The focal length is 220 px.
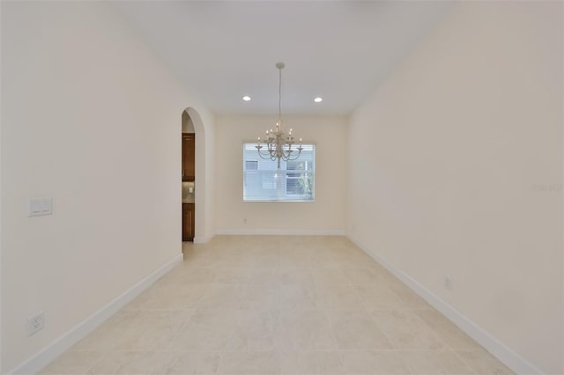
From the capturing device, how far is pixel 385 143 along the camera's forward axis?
11.4 feet

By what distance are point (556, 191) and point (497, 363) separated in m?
1.28

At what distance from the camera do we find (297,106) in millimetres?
4754

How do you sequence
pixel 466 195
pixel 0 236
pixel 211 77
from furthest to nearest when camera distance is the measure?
1. pixel 211 77
2. pixel 466 195
3. pixel 0 236

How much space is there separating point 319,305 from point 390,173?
212 centimetres

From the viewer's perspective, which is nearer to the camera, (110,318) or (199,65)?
(110,318)

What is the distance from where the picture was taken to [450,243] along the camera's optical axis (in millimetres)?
2105

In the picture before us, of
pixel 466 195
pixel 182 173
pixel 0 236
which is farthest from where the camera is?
pixel 182 173

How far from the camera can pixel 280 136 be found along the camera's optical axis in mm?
3404

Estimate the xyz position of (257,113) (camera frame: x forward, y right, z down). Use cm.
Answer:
(529, -58, -177)

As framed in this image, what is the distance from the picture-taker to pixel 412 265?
270 centimetres

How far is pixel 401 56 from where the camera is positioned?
285 centimetres

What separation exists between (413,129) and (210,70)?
2.90 meters

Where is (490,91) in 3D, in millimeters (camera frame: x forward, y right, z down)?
(1723, 1633, -756)

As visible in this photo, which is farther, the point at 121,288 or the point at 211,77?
the point at 211,77

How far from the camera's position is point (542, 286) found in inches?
54.6

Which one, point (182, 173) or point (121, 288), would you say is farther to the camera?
point (182, 173)

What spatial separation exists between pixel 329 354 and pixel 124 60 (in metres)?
3.32

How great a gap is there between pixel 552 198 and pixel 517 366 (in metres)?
1.17

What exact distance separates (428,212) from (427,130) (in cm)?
91

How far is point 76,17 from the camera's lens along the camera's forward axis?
173 cm

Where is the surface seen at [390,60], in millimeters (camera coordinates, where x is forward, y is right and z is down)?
(2928, 1449, -1696)

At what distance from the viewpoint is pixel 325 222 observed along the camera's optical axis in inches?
219
